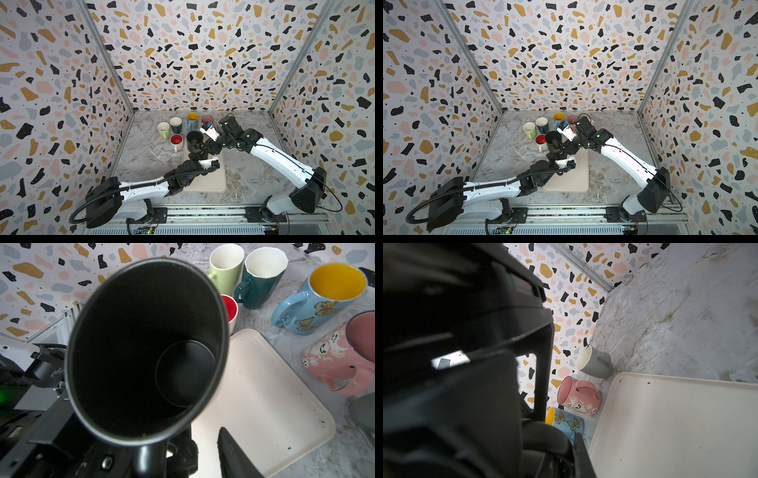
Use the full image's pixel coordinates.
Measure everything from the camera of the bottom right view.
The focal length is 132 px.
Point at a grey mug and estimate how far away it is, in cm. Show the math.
Position in the image: (596, 362)
Opposite edges: (579, 355), (612, 371)
Apparent span = √((612 - 579)² + (371 - 355)²) = 37 px
Actual span ≈ 11.7 cm
Distance from the camera = focal length × actual span / apparent span = 132 × 11.7 / 37 = 41.7 cm
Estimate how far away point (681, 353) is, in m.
0.261
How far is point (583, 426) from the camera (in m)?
0.435
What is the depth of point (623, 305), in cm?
52.1
